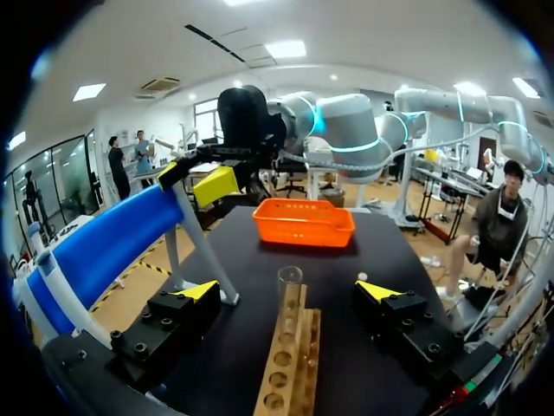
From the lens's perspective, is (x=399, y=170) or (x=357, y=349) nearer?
(x=357, y=349)

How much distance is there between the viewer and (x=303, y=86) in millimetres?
4180

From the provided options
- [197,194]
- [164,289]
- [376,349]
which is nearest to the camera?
[197,194]

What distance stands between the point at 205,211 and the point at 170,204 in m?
2.466

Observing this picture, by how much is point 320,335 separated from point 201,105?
692.2cm

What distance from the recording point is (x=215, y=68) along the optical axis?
2.577 meters

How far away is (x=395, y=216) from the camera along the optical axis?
83.75 inches

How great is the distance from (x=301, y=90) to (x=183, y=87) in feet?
10.280

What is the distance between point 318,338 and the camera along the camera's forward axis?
25.6 centimetres

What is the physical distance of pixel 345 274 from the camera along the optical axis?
42.3 cm

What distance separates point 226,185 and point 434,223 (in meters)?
3.108

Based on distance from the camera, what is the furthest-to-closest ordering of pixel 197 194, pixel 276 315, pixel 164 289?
pixel 164 289 → pixel 276 315 → pixel 197 194

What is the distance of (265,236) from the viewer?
1.806 feet

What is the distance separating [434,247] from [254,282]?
222.7cm

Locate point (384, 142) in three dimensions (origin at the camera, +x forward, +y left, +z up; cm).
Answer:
(31.2, -19.8, 15.0)

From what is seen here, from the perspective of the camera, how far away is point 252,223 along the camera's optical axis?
669 mm

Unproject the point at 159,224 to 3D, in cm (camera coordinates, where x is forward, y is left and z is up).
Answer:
(21.0, 17.4, -1.0)

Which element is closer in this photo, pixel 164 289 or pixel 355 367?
pixel 355 367

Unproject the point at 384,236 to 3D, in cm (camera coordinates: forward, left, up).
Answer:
(56.7, -33.8, -6.6)

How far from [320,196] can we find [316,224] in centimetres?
199.7

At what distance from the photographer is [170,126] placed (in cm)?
433.7

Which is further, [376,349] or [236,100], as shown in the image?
[376,349]

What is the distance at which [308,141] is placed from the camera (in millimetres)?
4712
